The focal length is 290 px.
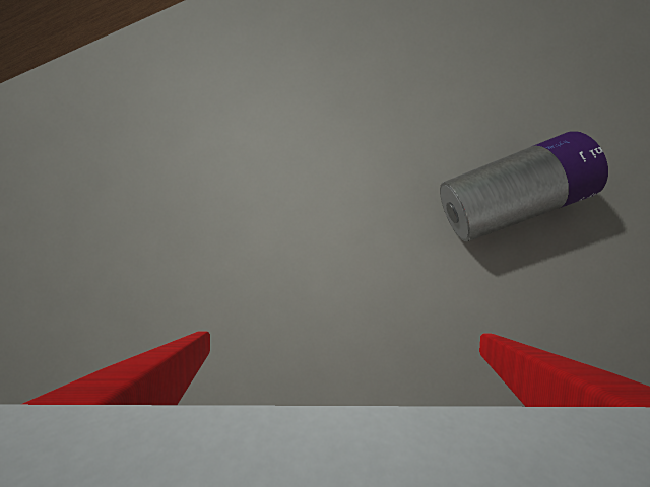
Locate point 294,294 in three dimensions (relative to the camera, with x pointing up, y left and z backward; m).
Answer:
(-0.031, 0.019, -0.177)

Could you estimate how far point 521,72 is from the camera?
17.3 cm

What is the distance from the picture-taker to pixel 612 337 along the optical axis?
0.135 m

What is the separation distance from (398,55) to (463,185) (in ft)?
0.383

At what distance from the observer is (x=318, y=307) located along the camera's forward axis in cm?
17.2

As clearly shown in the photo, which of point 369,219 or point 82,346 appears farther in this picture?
point 82,346

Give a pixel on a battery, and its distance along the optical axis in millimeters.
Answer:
(524, 185), 128 millimeters

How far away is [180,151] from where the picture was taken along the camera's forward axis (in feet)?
0.732

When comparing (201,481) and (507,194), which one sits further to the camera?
(507,194)

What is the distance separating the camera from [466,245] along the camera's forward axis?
15.9cm

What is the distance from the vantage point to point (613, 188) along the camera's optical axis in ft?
0.487

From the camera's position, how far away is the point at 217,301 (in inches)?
7.41

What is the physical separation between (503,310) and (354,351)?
0.080m

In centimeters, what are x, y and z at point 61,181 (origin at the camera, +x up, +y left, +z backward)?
(5.3, 22.5, -24.8)

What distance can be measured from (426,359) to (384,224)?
77 mm

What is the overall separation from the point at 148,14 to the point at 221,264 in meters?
1.958

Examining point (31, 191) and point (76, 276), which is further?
point (31, 191)

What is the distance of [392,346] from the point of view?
0.157 meters
